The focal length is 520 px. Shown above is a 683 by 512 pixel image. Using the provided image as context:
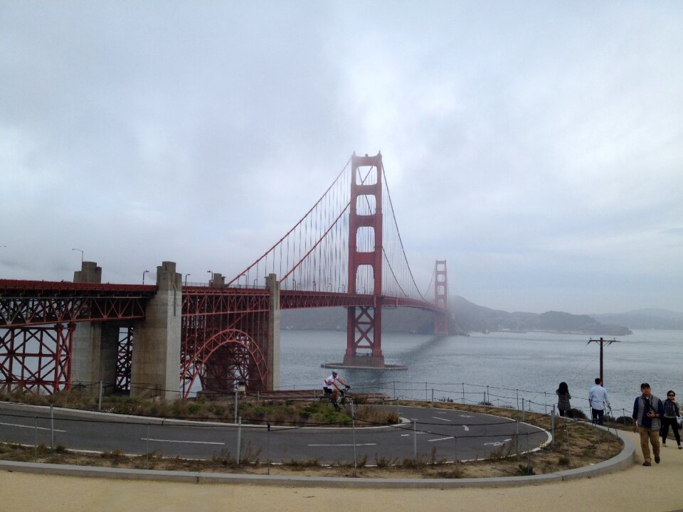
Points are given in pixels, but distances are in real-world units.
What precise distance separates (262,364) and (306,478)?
127ft

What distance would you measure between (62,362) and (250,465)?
19817mm

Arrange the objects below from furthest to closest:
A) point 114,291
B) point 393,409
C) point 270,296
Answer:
1. point 270,296
2. point 114,291
3. point 393,409

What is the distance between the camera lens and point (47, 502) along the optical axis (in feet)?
23.5

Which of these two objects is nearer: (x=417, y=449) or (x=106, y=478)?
(x=106, y=478)

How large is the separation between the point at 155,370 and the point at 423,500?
24.4m

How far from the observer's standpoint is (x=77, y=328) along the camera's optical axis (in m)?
28.9

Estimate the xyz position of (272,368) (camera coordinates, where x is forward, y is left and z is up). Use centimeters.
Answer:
(4647, 615, -994)

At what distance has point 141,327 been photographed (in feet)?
96.5

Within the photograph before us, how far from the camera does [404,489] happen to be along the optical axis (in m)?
8.41

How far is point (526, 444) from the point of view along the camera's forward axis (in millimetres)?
13297

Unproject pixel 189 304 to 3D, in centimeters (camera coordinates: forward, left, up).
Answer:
(3359, 974, -313)

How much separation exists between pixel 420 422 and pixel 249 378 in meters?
29.9

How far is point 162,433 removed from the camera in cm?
1312

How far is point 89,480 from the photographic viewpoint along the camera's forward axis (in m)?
8.23

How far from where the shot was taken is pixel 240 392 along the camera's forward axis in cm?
2538

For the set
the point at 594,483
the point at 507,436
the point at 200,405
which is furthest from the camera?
the point at 200,405

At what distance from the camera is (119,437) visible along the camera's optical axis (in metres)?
12.2

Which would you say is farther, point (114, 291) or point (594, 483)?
point (114, 291)

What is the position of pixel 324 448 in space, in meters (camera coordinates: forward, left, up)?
(12.14, 0.40, -4.46)

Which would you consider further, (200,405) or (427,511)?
(200,405)

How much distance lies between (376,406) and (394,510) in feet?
47.3

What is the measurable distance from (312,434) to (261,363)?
109 feet
